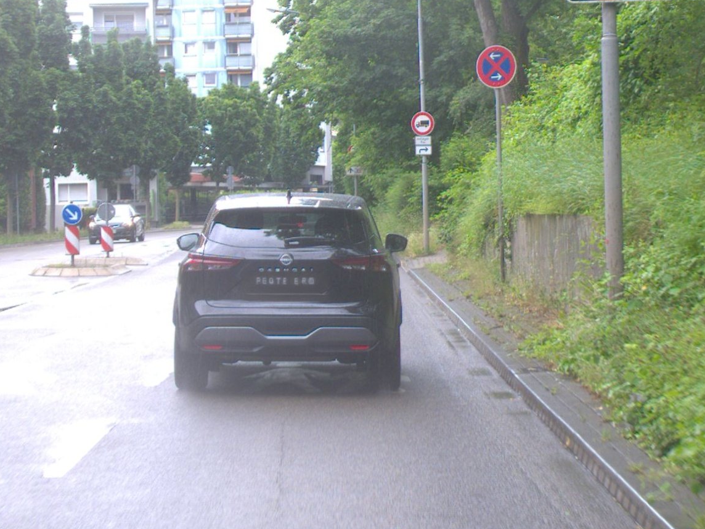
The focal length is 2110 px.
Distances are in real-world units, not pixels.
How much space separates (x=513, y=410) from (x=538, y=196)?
464 inches

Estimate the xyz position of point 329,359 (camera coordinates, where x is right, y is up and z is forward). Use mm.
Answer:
(-176, -705, 15896)

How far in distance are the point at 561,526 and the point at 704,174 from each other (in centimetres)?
661

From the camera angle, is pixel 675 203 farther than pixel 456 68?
No

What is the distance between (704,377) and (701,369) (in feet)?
1.71

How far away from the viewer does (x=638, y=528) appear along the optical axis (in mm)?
10156

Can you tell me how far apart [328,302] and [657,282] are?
3035 millimetres

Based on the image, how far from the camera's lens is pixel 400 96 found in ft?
209

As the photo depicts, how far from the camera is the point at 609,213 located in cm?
1841

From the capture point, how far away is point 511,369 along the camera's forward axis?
19.2 m

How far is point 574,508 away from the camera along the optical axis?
10641 mm

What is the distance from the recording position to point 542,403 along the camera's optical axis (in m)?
16.0

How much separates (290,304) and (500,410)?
1.76 metres

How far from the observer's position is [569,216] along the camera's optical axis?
24.5m

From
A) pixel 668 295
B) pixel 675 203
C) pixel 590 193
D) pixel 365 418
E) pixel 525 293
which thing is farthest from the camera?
pixel 525 293

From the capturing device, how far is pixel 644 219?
16.8m

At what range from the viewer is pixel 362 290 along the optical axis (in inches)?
625

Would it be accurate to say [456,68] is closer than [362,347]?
No

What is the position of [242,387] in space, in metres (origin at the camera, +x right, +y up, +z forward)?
(-0.82, -0.91, 15.83)

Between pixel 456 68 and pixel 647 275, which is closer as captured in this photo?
pixel 647 275

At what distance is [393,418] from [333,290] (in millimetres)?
1303

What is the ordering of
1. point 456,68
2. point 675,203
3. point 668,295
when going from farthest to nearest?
1. point 456,68
2. point 675,203
3. point 668,295

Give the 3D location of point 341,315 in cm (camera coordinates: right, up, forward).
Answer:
(-8, -38, 1587)
